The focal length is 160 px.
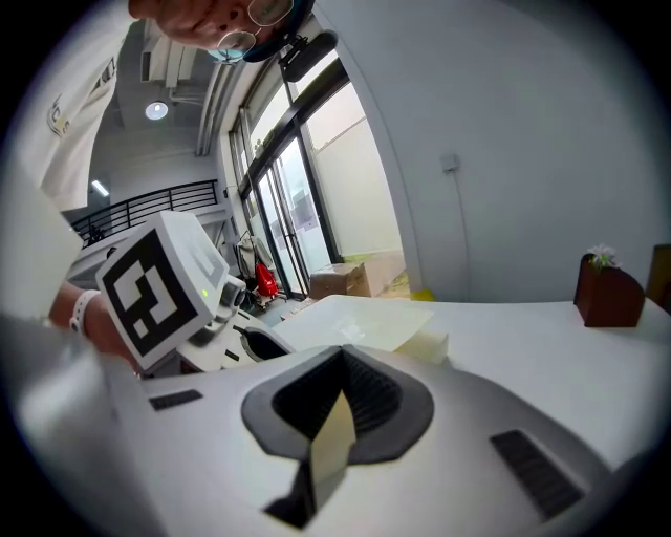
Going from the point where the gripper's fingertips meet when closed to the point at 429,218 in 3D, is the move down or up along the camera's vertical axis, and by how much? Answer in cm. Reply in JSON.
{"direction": "up", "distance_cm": 32.5}

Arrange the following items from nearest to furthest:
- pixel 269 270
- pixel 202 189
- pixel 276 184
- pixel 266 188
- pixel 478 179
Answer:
pixel 478 179 < pixel 276 184 < pixel 266 188 < pixel 269 270 < pixel 202 189

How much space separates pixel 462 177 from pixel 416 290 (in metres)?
0.713

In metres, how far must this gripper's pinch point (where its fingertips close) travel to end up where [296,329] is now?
0.441

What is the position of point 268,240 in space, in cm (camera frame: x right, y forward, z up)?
(-134.8, 280.0, 49.1)

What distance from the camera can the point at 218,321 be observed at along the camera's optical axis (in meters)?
0.093

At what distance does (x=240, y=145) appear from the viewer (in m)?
2.802

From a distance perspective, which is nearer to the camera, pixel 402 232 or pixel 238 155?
pixel 402 232

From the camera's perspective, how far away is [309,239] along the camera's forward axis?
2100 millimetres

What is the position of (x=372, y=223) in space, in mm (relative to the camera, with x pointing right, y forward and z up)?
(295, 1425, 398)

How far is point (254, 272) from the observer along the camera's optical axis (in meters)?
2.626

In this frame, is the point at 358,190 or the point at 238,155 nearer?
the point at 358,190

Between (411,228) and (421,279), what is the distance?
330 mm

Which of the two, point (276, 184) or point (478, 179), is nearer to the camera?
point (478, 179)

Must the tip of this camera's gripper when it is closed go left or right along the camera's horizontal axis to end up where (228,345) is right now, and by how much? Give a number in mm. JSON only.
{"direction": "left", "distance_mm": 77}

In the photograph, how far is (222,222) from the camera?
160.51 inches

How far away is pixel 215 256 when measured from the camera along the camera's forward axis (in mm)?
121

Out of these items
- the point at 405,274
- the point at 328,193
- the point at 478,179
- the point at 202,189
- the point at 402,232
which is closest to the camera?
the point at 478,179

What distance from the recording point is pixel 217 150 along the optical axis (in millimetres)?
3102

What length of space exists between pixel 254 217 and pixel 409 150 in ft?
10.928

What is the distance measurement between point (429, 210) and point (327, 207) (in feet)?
3.873

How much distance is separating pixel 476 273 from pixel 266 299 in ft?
9.631

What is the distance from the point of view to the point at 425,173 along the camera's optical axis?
2.420ft

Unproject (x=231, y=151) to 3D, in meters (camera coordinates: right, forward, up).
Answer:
(-2.809, 3.044, 2.956)

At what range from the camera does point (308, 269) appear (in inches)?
94.25

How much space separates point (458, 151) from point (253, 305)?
3823 millimetres

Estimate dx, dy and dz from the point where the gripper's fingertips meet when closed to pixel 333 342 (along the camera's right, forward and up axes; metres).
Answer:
(-0.011, 0.275, -0.140)
